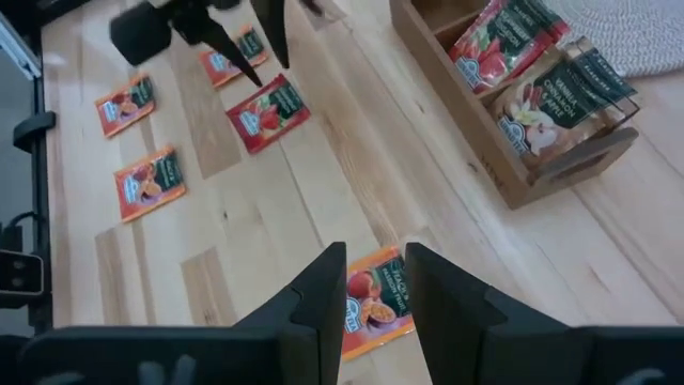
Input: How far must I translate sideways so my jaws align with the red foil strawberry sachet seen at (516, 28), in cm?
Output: 12.4 cm right
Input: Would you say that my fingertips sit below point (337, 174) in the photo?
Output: yes
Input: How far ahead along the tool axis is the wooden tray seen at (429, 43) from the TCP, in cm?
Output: approximately 23.3 cm
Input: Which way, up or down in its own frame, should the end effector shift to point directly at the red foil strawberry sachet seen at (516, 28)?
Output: up
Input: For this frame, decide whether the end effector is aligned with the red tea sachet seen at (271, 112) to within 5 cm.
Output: no
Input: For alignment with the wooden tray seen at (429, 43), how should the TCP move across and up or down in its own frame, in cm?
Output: 6.4 cm right / 7.3 cm up
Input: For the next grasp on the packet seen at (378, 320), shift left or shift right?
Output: right
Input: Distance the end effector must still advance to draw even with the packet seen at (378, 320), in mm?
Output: approximately 120 mm
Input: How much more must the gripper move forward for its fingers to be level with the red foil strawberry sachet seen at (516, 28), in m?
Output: approximately 0.200 m
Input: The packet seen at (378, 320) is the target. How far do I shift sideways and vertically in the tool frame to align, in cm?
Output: 1.7 cm right / 12.8 cm down
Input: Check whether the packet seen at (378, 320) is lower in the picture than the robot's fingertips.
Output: yes
